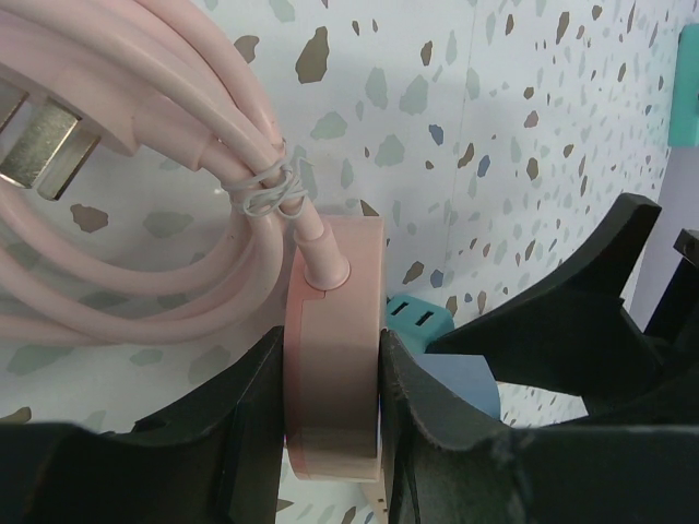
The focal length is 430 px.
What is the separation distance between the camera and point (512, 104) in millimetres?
288

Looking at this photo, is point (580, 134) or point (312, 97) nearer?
point (312, 97)

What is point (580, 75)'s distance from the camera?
345 mm

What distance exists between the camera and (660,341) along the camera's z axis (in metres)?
0.173

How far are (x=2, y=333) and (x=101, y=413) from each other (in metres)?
0.049

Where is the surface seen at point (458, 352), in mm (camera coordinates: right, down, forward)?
(51, 43, 213)

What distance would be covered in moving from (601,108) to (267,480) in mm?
429

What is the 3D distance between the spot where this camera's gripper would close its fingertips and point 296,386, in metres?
0.029

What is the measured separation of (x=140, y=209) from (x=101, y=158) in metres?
0.020

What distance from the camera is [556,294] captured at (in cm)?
19.1

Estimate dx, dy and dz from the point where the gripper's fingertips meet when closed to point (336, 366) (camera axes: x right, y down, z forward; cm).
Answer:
(0.3, 0.4, -2.7)

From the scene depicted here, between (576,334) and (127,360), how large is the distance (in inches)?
7.57

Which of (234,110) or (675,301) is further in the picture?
(675,301)

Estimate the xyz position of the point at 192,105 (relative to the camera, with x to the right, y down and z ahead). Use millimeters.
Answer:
(-31, -30, 80)

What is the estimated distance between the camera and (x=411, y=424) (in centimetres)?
7.0

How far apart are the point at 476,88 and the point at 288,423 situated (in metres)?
0.222

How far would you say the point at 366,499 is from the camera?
0.945ft

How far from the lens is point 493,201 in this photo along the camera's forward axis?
0.303 m

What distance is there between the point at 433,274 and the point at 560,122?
183 mm

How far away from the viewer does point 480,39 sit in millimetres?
247

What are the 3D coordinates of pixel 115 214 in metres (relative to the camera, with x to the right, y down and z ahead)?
(-0.081, -0.017, 0.142)

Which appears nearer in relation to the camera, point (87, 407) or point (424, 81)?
point (87, 407)

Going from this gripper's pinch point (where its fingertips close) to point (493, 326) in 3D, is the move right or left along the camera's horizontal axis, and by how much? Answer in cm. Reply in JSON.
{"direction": "right", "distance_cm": 7.3}

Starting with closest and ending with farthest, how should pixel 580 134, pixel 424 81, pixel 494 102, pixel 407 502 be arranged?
pixel 407 502 → pixel 424 81 → pixel 494 102 → pixel 580 134

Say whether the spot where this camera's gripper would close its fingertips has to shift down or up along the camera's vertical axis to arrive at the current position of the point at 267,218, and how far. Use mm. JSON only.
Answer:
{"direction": "up", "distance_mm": 36}

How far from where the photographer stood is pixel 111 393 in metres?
0.156

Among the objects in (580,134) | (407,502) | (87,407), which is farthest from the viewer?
(580,134)
